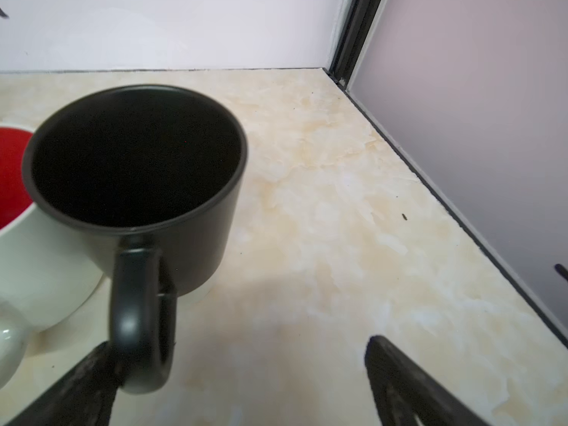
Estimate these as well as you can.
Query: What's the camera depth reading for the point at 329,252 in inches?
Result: 8.4 inches
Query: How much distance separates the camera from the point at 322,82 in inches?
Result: 15.7 inches
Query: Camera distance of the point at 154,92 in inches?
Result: 4.8 inches
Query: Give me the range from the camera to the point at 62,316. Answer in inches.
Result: 5.2 inches
